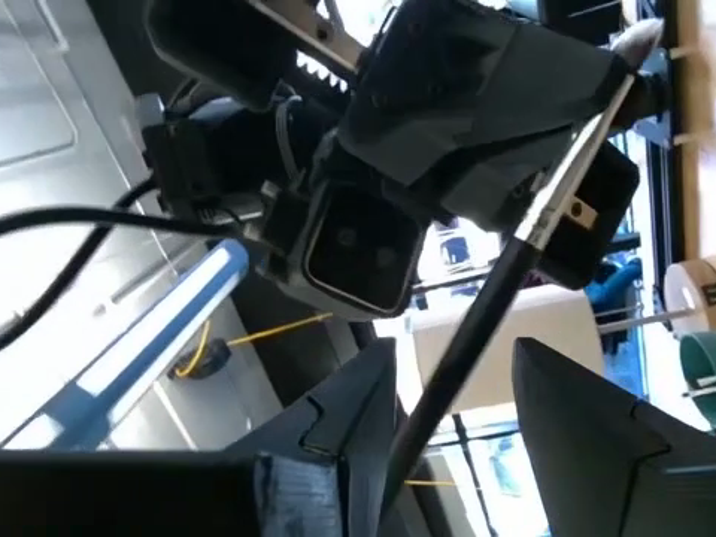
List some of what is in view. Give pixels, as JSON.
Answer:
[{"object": "thin dark-handled brush", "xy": [501, 276]}]

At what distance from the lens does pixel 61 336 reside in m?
2.648

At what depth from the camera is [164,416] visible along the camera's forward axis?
297.5 cm

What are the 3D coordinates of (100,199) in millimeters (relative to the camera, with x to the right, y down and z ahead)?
(-1488, -404, 2972)

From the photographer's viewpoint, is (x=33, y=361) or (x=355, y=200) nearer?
(x=355, y=200)

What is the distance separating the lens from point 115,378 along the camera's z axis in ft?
5.853

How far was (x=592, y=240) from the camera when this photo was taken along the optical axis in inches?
7.65

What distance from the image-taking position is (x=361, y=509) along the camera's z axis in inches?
2.75

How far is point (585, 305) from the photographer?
0.601 metres

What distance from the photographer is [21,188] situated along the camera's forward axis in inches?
101.32

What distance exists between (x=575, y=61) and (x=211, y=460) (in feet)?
0.367

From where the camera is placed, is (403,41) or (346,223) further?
(346,223)

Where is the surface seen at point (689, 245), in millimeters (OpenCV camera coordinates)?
(473, -33, 639)

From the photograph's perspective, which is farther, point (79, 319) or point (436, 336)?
point (79, 319)

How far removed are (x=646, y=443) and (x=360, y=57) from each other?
143 mm

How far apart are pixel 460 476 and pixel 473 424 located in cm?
56.2

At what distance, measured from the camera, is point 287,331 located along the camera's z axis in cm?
379.7
